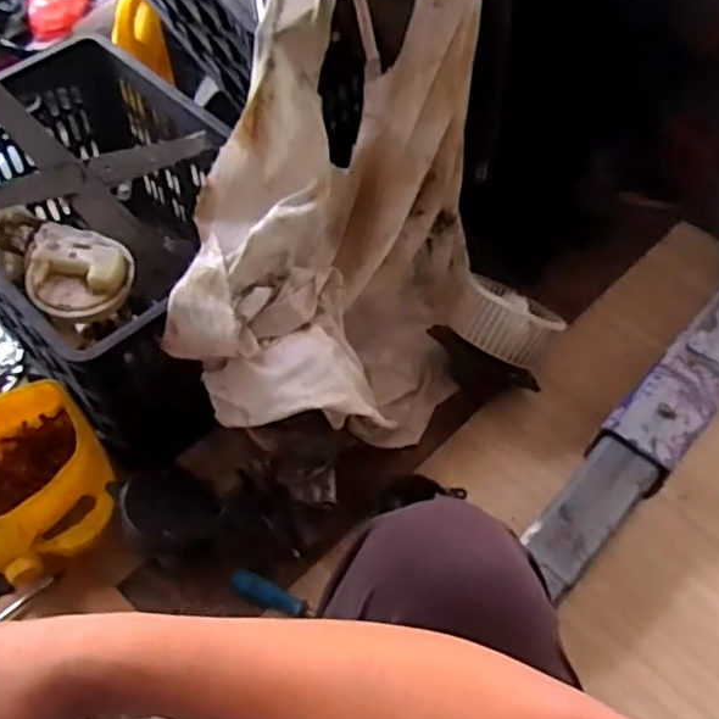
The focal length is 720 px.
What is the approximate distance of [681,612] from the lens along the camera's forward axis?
87.3 cm

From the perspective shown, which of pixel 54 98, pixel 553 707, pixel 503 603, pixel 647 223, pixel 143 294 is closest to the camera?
pixel 553 707

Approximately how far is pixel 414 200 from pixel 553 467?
39.7 centimetres

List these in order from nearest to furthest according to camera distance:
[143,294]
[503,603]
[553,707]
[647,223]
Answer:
[553,707]
[503,603]
[143,294]
[647,223]

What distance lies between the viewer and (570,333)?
112.0 centimetres

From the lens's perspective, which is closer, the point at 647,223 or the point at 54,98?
the point at 54,98

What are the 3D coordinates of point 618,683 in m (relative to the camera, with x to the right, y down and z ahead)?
(0.285, 0.360, 0.814)

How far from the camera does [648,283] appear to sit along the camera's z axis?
115.3cm

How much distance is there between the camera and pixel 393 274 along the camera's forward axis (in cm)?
106.3

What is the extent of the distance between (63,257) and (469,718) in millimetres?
706

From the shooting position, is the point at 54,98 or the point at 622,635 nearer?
the point at 622,635

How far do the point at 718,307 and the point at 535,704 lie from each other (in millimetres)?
809

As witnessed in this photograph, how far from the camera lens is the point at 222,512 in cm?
86.3

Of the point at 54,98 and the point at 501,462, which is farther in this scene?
the point at 54,98

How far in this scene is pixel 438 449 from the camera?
0.982m

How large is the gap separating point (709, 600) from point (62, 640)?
79.7 centimetres

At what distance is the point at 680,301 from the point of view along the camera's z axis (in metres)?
1.127

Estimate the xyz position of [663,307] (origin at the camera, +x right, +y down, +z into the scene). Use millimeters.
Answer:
(444, -74, 1126)

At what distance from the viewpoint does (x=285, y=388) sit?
0.785 meters

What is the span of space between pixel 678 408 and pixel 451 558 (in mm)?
596

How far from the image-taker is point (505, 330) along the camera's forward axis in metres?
0.961

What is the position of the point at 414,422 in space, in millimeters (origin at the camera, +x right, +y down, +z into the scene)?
(74, 88, 1006)

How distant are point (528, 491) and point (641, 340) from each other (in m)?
0.307
